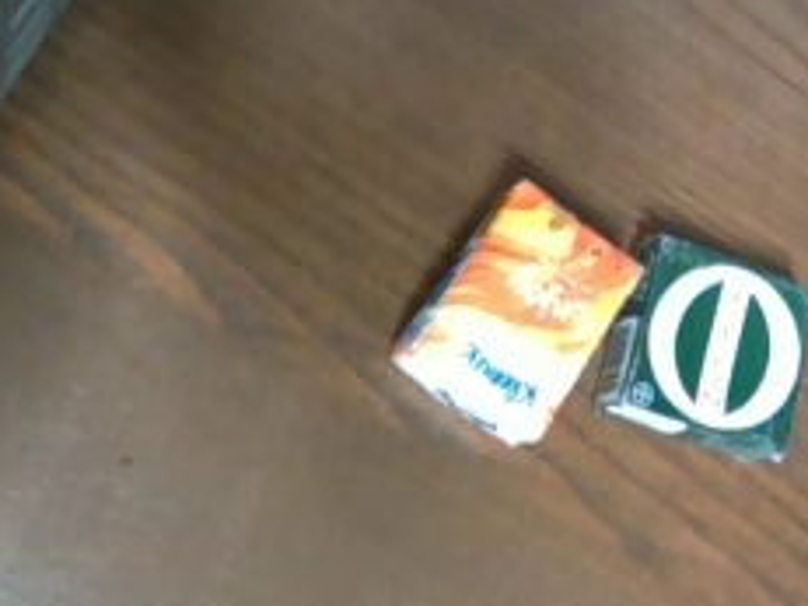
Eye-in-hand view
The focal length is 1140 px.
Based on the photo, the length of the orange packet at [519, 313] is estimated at 0.076 meters.
